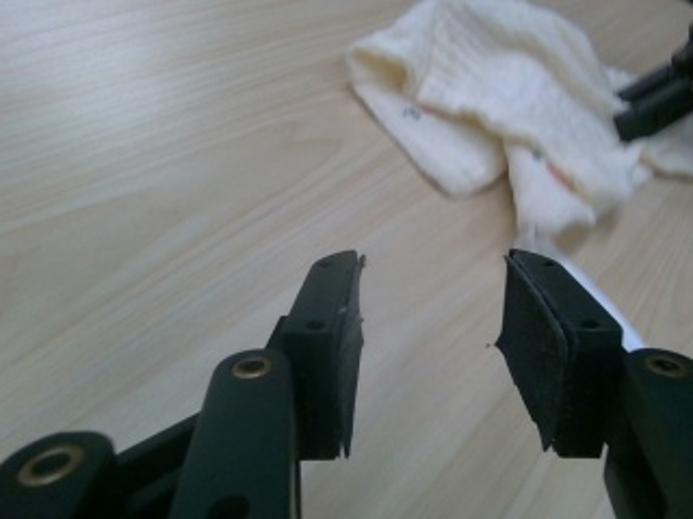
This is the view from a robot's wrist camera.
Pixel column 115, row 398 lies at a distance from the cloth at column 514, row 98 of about 23 centimeters.
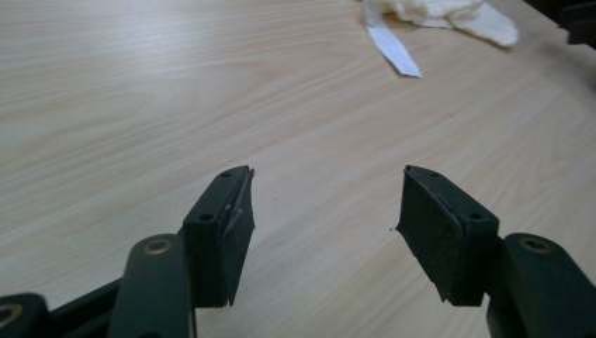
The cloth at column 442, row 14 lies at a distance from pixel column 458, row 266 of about 37 centimeters.
